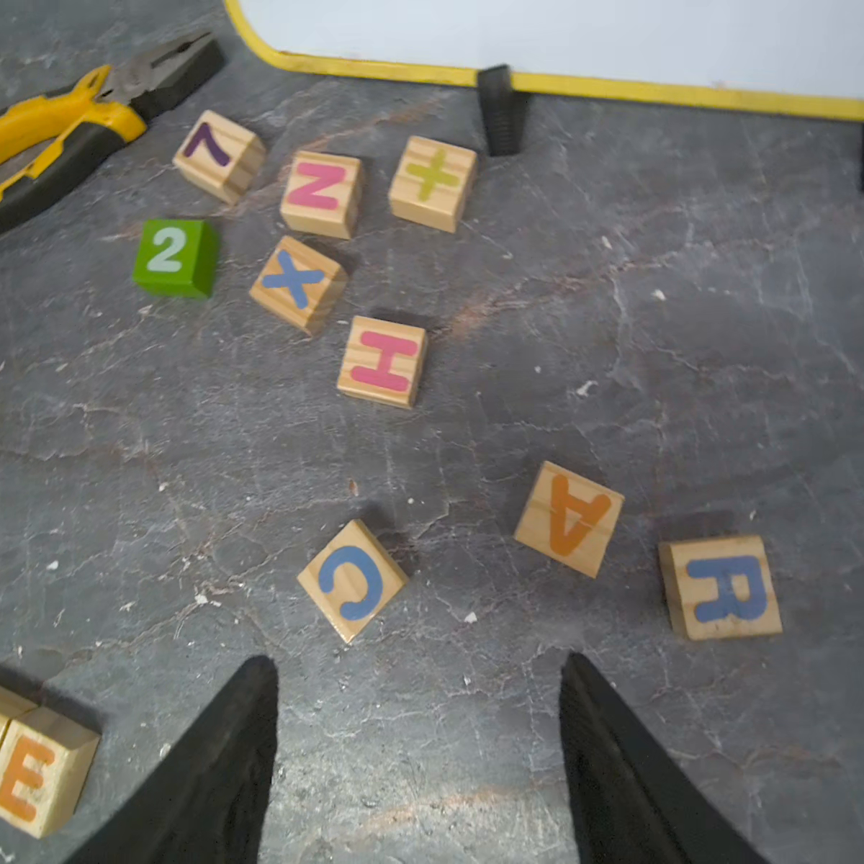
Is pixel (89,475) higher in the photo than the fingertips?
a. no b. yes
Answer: b. yes
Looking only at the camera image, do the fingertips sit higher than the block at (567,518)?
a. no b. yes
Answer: a. no
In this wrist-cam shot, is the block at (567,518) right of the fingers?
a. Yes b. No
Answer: a. Yes
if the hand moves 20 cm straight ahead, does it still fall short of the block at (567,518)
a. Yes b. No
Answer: b. No
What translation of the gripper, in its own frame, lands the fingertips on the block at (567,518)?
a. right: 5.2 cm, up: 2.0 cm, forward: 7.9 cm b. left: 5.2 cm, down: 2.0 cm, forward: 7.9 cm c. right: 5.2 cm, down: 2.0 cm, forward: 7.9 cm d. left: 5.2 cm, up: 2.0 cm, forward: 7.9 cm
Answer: c. right: 5.2 cm, down: 2.0 cm, forward: 7.9 cm
